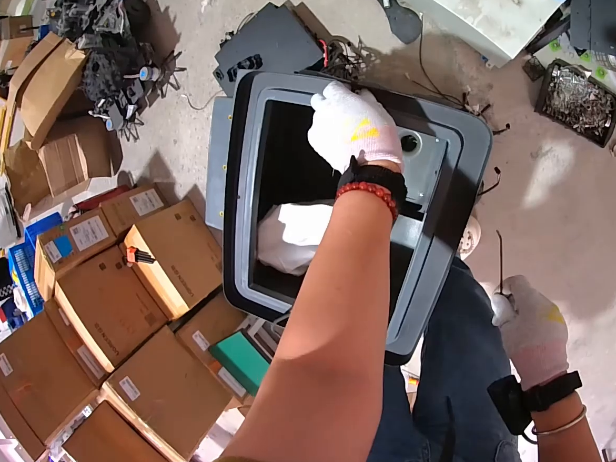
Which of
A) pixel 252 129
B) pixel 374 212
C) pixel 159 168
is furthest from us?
pixel 159 168

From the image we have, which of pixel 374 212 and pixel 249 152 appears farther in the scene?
pixel 249 152

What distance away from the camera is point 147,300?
3.715 feet

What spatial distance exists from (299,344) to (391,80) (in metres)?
0.868

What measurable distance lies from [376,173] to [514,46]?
591 millimetres

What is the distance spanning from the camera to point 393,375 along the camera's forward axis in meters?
0.526

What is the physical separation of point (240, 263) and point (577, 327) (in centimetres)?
115.3

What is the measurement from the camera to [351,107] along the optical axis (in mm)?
316

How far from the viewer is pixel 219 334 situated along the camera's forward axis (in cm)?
122.7

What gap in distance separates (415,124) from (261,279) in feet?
1.366

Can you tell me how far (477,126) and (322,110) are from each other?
0.596ft

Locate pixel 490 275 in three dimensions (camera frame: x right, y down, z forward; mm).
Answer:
(564, 134, 883)

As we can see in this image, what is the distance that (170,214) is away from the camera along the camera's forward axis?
1243mm

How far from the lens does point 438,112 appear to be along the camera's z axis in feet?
1.122

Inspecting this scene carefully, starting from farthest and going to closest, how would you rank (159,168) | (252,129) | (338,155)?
(159,168) → (252,129) → (338,155)

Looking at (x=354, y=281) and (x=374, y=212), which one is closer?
(x=354, y=281)

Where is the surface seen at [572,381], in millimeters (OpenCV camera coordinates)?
(272, 158, 226)

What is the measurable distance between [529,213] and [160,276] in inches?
49.48

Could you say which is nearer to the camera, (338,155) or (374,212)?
(374,212)

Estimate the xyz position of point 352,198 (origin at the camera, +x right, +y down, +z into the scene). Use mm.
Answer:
(39, -29, 288)

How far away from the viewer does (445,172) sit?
1.179 ft

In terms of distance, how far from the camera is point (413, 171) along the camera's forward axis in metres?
0.568

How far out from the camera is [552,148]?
0.720m
